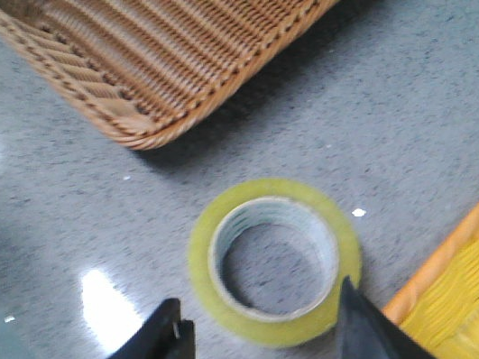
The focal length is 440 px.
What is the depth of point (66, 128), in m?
0.37
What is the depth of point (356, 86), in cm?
38.1
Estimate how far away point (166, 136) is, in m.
0.29
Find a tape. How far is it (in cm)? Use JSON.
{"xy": [281, 202], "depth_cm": 29.8}
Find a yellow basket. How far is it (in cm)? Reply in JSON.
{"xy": [472, 306], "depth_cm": 30.0}
